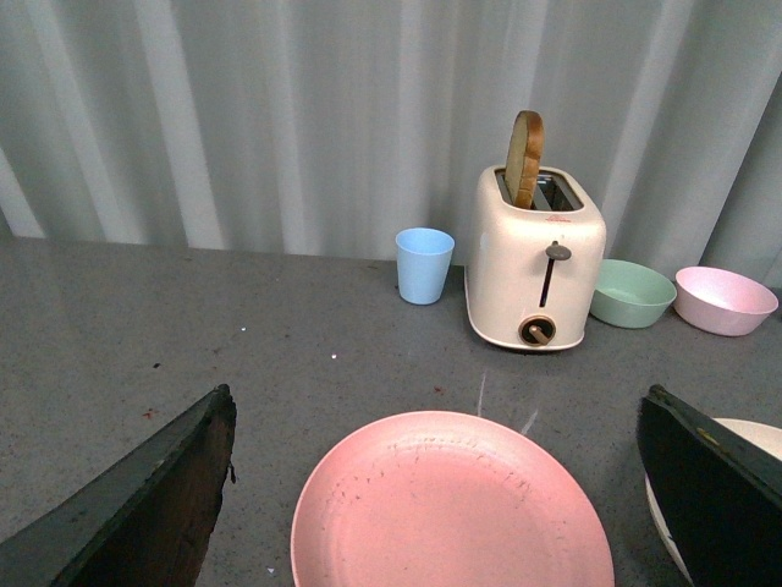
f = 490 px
Tell me the along-axis distance from the gripper's tips to the pink plate at (452, 506). In m, please.
=> 0.183
How much lateral travel brings the tool tip in line with the pink plate at (452, 506) in m? Positive means left.
=> -0.042
How far is the pink plate at (452, 506) from the tool's pointing line, up or down, in the wrist camera image in m? Positive means down.
=> 0.275
